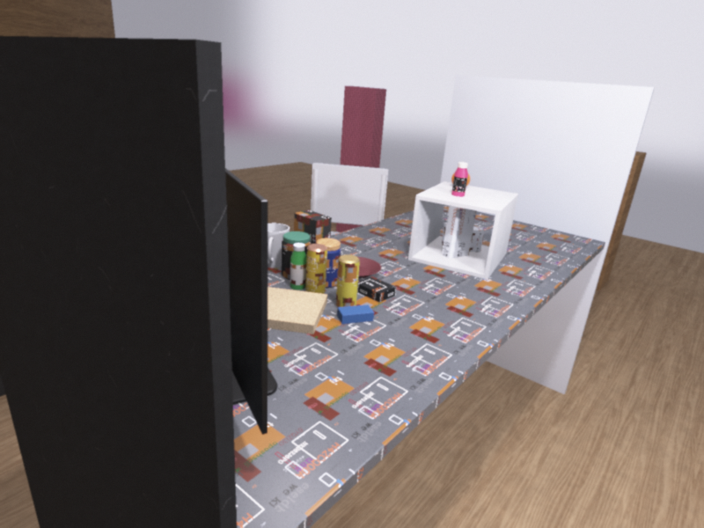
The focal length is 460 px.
I'm trying to tell which is farther from the camera, the block at (355,314) or the point at (337,436). -> block at (355,314)
How far off is the point at (279,403) from the can at (347,281), in centimeters? -> 40
please estimate depth for the point at (546,174)
[centimeters] -> 198
How far from the camera would you say the point at (230,238) is, in centimeters? -> 69
So is the can at (347,281) further from the camera than 300 centimeters, would you say? -> no
Is the point at (435,208) more remote from the camera than the box at (376,289)? -> yes
Could you estimate how far the point at (491,209) is from the camera, in centimeters? -> 137
Checking: how far is the point at (334,253) from my camera right now, in centimeters? -> 126
